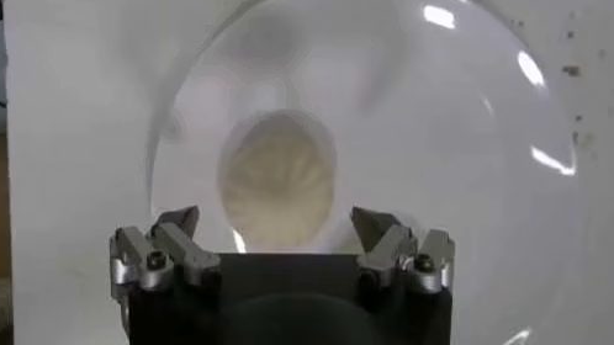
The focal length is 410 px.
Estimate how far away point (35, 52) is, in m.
0.29
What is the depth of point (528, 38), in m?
0.32
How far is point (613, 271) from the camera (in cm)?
32.7
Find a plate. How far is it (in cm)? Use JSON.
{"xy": [369, 52], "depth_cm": 30.1}
